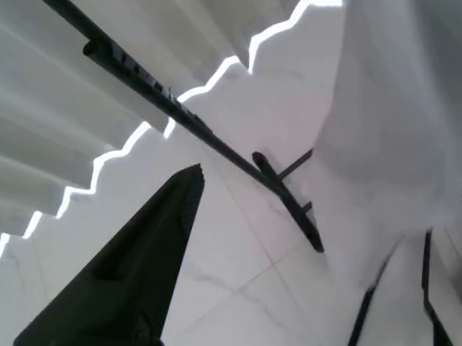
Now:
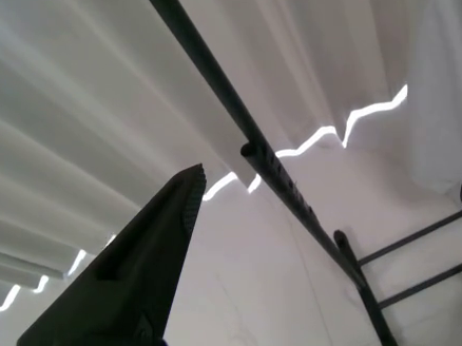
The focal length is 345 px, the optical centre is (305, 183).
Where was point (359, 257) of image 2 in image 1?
[278, 172]
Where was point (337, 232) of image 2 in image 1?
[255, 154]
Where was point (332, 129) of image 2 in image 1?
[236, 58]
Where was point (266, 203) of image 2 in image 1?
[184, 142]
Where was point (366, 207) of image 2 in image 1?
[279, 125]
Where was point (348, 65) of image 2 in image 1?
out of view
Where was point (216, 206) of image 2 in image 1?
[136, 157]
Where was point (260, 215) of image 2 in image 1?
[180, 156]
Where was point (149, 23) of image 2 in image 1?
out of view
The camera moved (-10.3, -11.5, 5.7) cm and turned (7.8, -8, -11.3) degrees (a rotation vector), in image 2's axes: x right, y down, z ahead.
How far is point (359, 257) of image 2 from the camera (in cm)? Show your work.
Match in image 1: (278, 172)
Lens distortion: small
Corrected for the turn = (278, 172) rotated by (-7.8, 8, 11.3) degrees = (324, 219)
Shift in y = 219 - 257 = -38 px
Pixels from centre = 219 - 183 = 36 px
Depth = (focal length * move down - pixels from centre * move ahead) / shift = (345 * (-11.5) - 36 * 5.7) / (-38) = (-3967.5 - 205.2) / (-38) = -4172.7 / (-38) = 109.8 cm
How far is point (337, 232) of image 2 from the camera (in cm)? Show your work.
Match in image 1: (255, 154)
Lens distortion: small
Corrected for the turn = (255, 154) rotated by (-7.8, 8, 11.3) degrees = (305, 196)
Shift in y = 196 - 232 = -36 px
Pixels from centre = 196 - 183 = 13 px
Depth = (focal length * move down - pixels from centre * move ahead) / shift = (345 * (-11.5) - 13 * 5.7) / (-36) = (-3967.5 - 74.1) / (-36) = -4041.6 / (-36) = 112.3 cm
